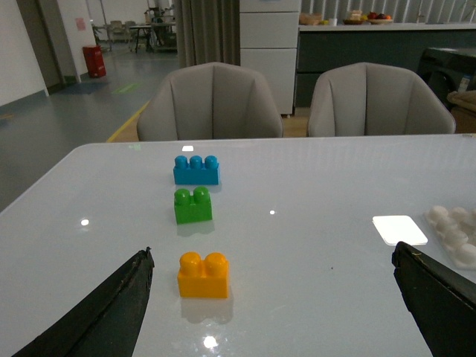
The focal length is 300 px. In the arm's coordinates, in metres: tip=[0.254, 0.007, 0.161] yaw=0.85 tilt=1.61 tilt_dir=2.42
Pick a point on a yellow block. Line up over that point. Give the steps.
Yellow block: at (204, 276)
Spot straight below the gripper: below the image
Error right in the image: about -0.041 m
Error up in the image: about 0.193 m
Image right, in the arm's axes = (cos(yaw), sin(yaw)) = (cos(0.85), sin(0.85)) = (0.660, 0.751)
Image up, in the arm's axes = (-sin(yaw), cos(yaw)) = (-0.751, 0.660)
Move = error right * image right + error up * image up = -0.041 * (0.660, 0.751) + 0.193 * (-0.751, 0.660) = (-0.172, 0.097) m
Goal = tip + move = (0.254, 0.007) + (-0.172, 0.097) = (0.082, 0.104) m
Length of the move = sqrt((-0.172)^2 + 0.097^2) = 0.197 m
Already lined up (within 0.02 m)? 0.197 >= 0.02, so no
